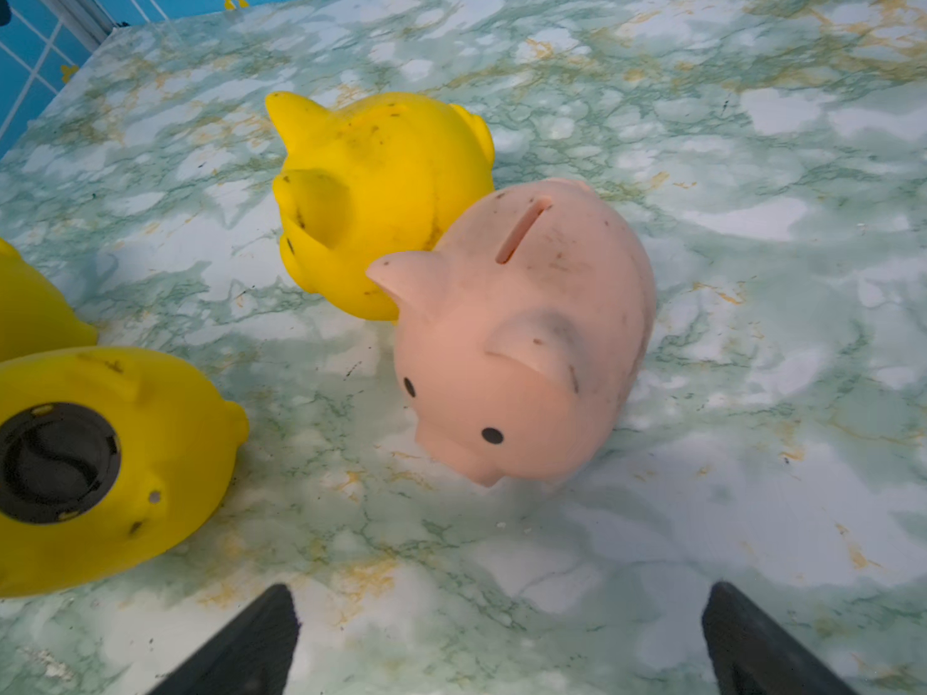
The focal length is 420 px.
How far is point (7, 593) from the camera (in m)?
0.154
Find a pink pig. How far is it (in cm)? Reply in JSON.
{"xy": [526, 304], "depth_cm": 13.3}
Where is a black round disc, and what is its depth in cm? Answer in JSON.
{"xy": [49, 458], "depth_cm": 16.4}
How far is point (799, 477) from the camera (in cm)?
18.5
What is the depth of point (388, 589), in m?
0.200
